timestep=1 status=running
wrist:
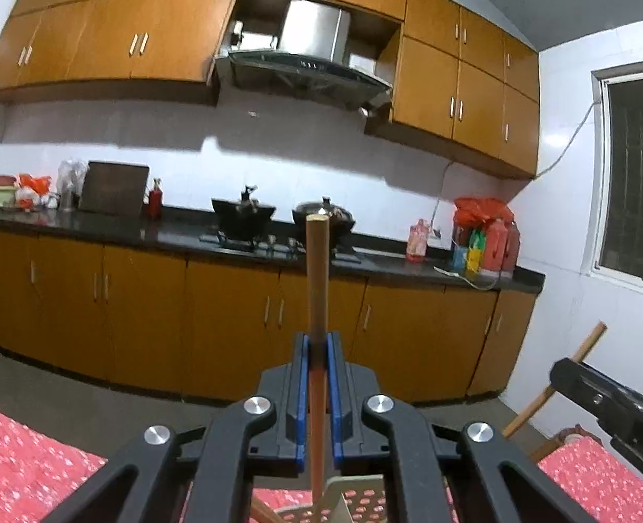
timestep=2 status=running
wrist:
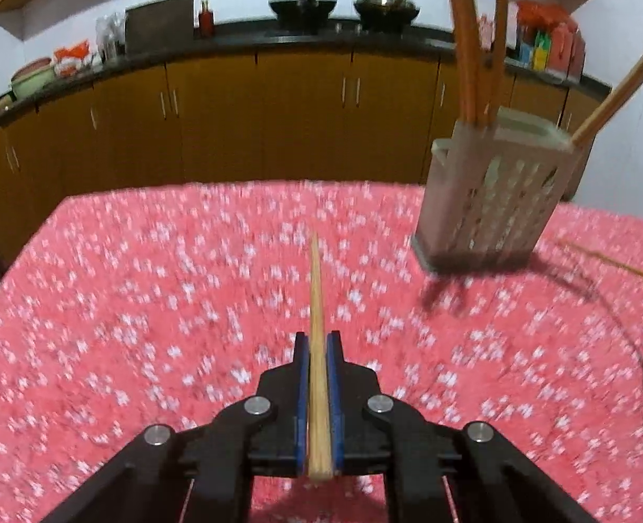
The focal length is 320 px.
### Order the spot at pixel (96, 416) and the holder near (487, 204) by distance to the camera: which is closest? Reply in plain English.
That's the spot at pixel (96, 416).

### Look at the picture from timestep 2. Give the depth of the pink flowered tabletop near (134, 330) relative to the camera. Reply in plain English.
Maybe 23 cm.

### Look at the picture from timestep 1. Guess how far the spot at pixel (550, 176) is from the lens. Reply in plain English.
164 cm from the camera.

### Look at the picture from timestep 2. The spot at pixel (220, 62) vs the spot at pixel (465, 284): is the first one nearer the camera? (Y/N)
N.

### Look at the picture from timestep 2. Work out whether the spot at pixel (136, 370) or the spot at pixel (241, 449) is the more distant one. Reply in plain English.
The spot at pixel (136, 370), I'd say.

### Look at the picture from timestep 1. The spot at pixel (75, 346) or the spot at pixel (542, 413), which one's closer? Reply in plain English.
It looks like the spot at pixel (75, 346) is nearer.

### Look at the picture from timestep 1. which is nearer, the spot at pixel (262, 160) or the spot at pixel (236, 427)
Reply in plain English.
The spot at pixel (236, 427) is in front.

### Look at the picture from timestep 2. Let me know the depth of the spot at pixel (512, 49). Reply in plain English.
Close to 146 cm.

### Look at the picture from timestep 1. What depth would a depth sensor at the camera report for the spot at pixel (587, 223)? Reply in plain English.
I'd say 135 cm.

